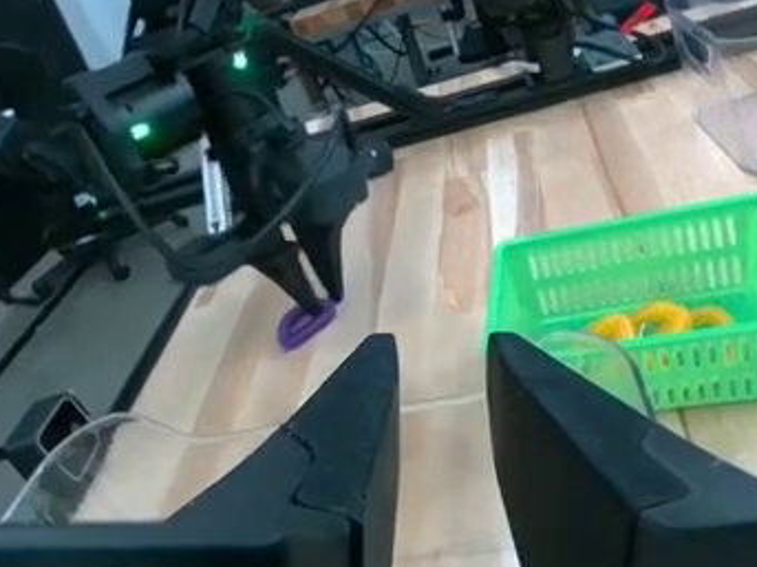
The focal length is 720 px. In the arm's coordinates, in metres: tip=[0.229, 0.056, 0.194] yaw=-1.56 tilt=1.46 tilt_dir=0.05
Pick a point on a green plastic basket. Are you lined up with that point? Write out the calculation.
Green plastic basket: pixel (702, 254)
Going straight down, the gripper lands: below the picture
Gap right in the picture ≈ 0.113 m
Gap up in the picture ≈ 0.275 m
Picture right, in the arm's axes = (cos(yaw), sin(yaw)) = (cos(-1.56), sin(-1.56)) = (0.011, -1.000)
Picture up, in the arm's axes = (-sin(yaw), cos(yaw)) = (1.000, 0.011)
Move = gap right * picture right + gap up * picture up = 0.113 * (0.011, -1.000) + 0.275 * (1.000, 0.011) = (0.276, -0.110) m
Target = tip + move = (0.229, 0.056) + (0.276, -0.110) = (0.505, -0.054) m
Length of the move = sqrt(0.276^2 + (-0.110)^2) = 0.297 m
Lined up (within 0.02 m)? 0.297 >= 0.02, so no
